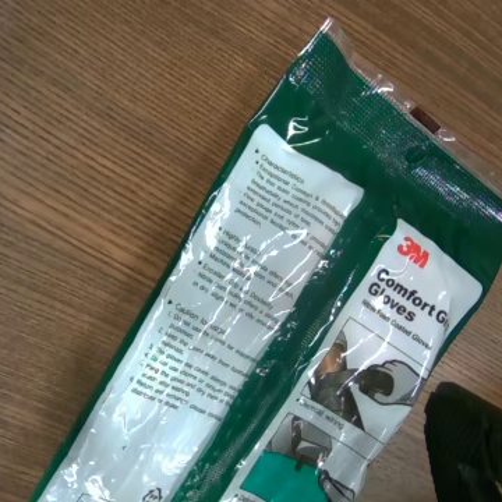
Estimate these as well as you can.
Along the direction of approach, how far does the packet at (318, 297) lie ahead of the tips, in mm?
roughly 89 millimetres
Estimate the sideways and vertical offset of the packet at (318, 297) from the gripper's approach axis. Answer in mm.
right: 53 millimetres and down: 27 millimetres
